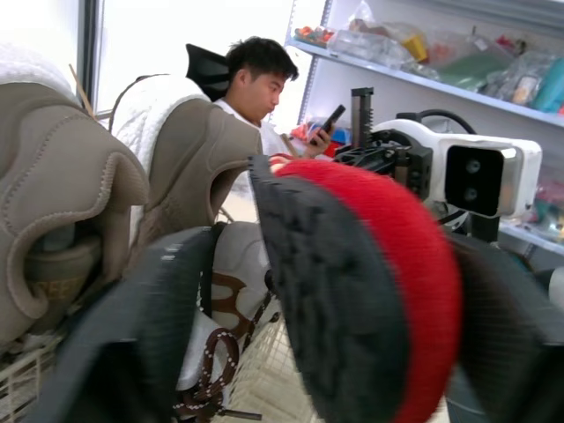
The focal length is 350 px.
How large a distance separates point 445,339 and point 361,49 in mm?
1638

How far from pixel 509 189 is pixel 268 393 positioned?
12.98 inches

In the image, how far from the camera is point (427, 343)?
0.063 metres

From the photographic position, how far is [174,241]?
88mm

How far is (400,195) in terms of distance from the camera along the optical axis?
72 mm

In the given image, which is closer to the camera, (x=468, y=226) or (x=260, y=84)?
(x=468, y=226)

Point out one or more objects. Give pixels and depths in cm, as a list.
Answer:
- phone (333, 118): 113.0 cm

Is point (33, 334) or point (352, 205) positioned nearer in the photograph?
point (352, 205)

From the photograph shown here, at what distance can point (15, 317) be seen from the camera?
0.465 ft

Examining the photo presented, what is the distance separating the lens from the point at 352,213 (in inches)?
2.79

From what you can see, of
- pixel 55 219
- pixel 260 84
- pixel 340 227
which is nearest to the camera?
pixel 340 227

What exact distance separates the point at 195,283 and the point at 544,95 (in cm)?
169.0

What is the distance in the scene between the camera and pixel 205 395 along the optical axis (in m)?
0.154

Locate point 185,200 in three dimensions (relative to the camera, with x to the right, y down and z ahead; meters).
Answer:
(-0.073, -0.007, 0.255)

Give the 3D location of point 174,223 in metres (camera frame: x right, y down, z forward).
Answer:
(-0.082, 0.010, 0.259)

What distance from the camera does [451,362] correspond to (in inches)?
2.61

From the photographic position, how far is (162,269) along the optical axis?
73 mm

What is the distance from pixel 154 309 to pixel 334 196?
43 millimetres
